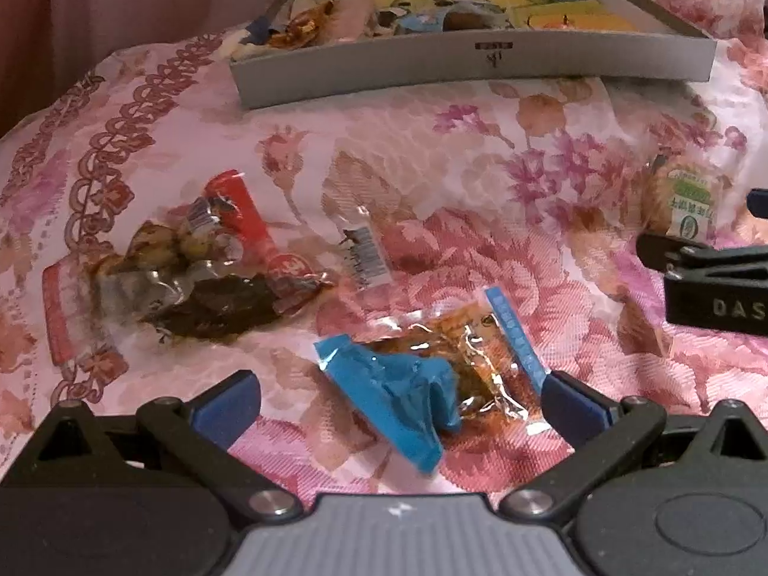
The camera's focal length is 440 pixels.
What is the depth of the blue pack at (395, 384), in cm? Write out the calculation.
Physical span ≈ 3.1 cm
Endpoints: (365, 415), (422, 358)
Span in the image = √((422 − 365)² + (415 − 358)²) = 81 px
Distance from the camera = focal length × physical span / span in the image = 440 × 3.1 / 81 = 16.8 cm
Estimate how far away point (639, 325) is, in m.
0.199
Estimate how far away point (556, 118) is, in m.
0.243
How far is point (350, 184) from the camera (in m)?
0.227
